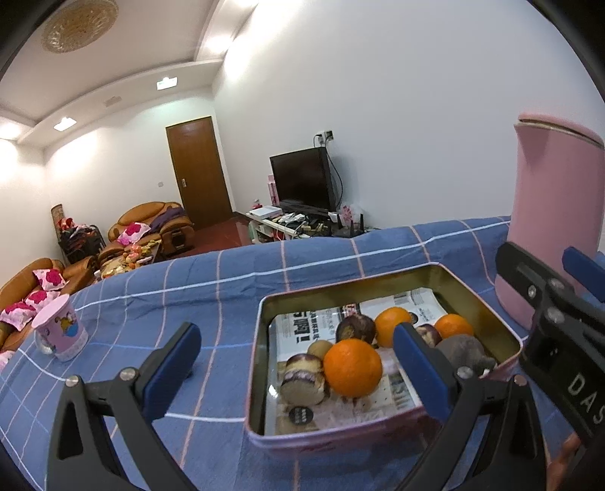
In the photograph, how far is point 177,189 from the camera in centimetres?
369.1

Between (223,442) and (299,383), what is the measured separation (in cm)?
8.1

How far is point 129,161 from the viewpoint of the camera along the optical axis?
3.067 metres

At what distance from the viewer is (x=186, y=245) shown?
9.996 feet

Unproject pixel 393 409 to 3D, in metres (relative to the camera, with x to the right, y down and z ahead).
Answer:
(0.073, 0.115, 0.136)

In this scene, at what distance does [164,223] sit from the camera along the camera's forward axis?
3.064 meters

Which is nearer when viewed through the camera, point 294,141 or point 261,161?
point 294,141

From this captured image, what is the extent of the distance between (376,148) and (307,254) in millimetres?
1173

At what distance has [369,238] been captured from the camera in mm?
289

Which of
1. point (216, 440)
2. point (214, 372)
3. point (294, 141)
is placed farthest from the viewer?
point (294, 141)

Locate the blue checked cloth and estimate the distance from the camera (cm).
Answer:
[211, 279], 29.2 cm

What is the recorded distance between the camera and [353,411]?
0.145 metres

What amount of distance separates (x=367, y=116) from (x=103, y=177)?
13.934ft

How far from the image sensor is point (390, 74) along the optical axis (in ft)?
2.746

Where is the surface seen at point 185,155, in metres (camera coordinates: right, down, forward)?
(-2.018, -1.891, 3.595)

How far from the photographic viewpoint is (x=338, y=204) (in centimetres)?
163.1

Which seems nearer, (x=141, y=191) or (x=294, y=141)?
(x=294, y=141)

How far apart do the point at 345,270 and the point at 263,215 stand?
6.184 feet
